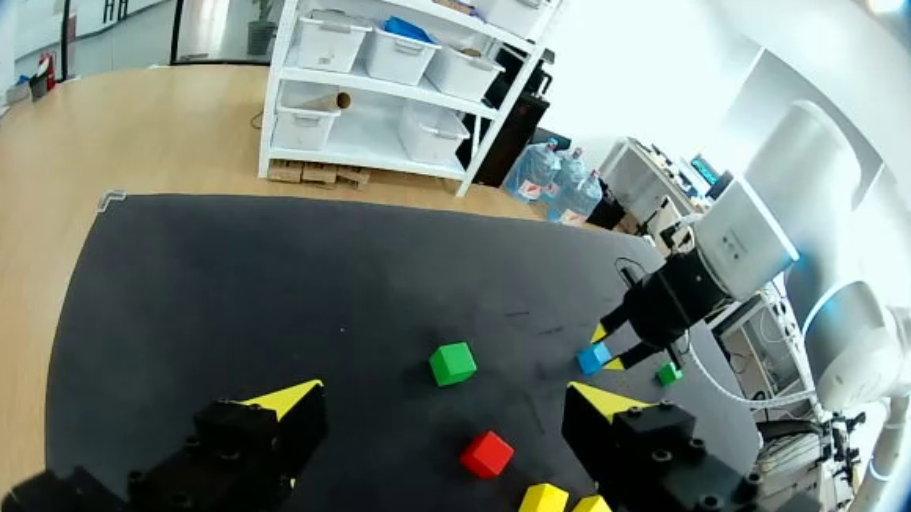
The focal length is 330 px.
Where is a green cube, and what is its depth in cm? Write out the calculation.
Location: (451, 362)
Edge pixels: (432, 370), (472, 357)
Span in pixels = √((472 - 432)² + (370 - 357)²) = 42 px
Actual span ≈ 4.0 cm
Distance from the camera = focal length × actual span / span in pixels = 330 × 4.0 / 42 = 31.4 cm
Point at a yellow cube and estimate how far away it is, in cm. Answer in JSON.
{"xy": [545, 501], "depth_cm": 22.6}
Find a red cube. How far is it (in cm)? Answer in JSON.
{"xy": [486, 456], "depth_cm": 24.2}
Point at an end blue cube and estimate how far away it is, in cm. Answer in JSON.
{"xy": [591, 360], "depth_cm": 38.0}
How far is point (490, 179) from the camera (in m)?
2.100
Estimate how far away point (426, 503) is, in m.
0.221
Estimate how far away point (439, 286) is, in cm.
39.0
